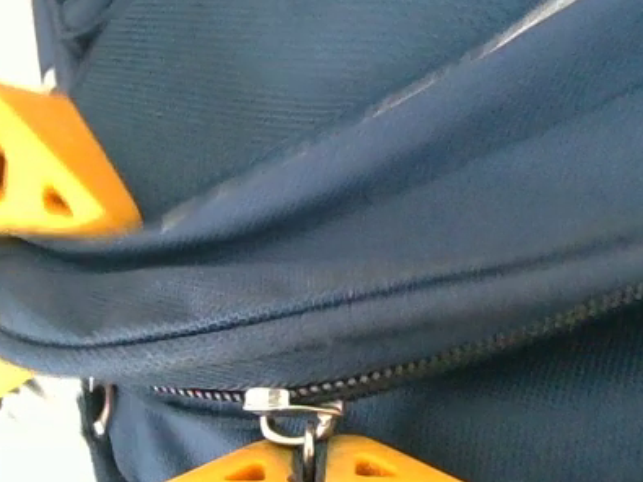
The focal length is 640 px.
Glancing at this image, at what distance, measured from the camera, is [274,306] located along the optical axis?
98 millimetres

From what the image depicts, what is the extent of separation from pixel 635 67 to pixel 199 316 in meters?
0.09

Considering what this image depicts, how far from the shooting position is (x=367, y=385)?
0.10m

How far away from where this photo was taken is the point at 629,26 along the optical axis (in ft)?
0.37

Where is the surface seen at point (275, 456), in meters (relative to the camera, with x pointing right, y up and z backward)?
(-0.006, -0.028, -0.083)

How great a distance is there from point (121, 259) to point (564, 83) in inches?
3.41

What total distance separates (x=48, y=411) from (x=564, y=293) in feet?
1.26

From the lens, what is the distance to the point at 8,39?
0.41m

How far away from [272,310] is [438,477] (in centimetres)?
3.5

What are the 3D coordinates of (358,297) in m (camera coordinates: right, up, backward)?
(0.006, -0.009, -0.099)

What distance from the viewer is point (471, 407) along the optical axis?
0.11 meters

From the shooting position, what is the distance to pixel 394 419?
112 millimetres

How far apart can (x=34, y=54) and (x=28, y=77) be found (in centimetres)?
1.5

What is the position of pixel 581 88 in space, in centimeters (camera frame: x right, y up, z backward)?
(4.7, 2.8, -11.5)

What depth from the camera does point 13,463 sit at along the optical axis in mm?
430

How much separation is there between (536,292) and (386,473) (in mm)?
39

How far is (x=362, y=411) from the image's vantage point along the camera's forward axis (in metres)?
0.11

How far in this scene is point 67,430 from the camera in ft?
1.29

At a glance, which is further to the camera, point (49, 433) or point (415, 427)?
point (49, 433)

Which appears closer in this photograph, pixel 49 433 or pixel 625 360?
pixel 625 360
